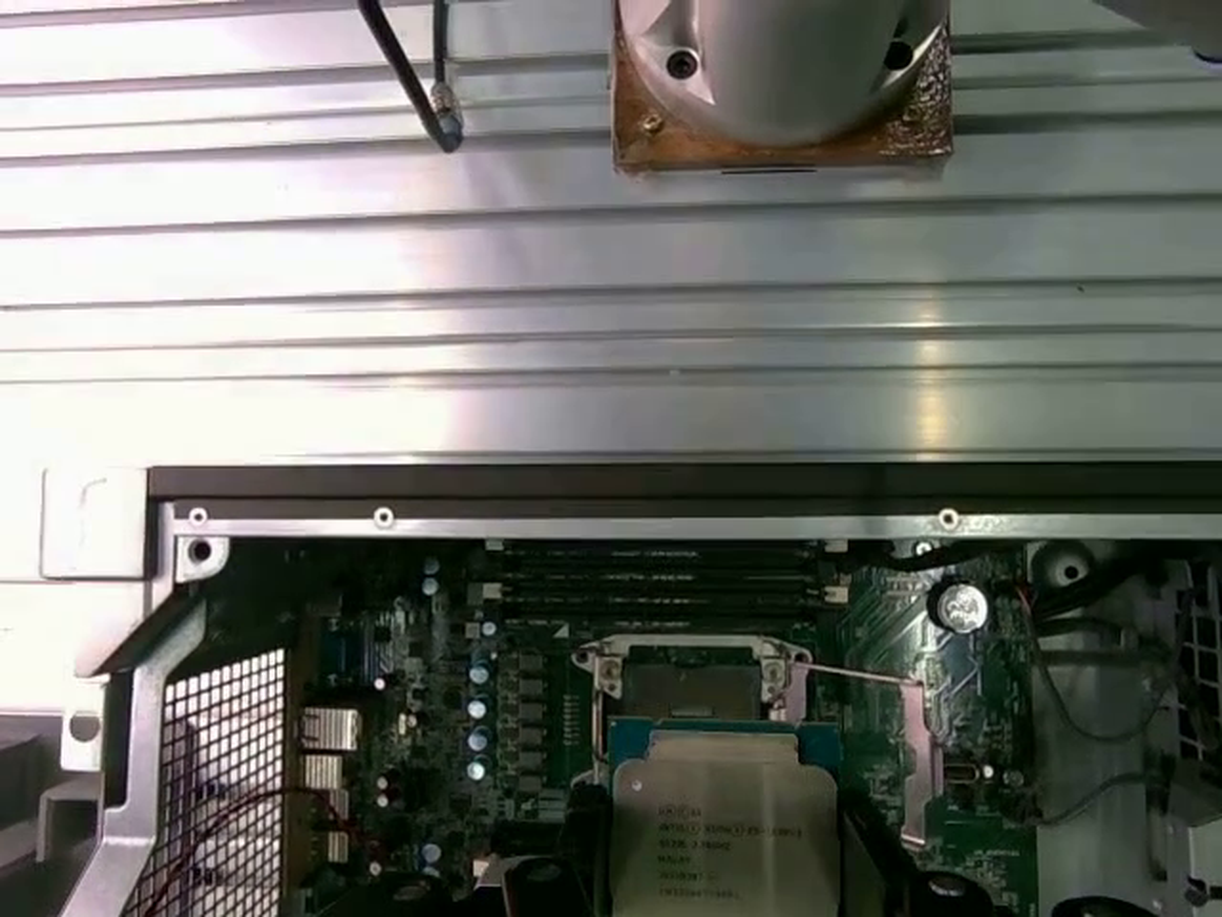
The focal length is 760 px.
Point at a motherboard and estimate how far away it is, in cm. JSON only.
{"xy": [489, 677], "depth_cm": 32.7}
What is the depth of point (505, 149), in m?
0.366
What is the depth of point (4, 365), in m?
0.385
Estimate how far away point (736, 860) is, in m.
0.132
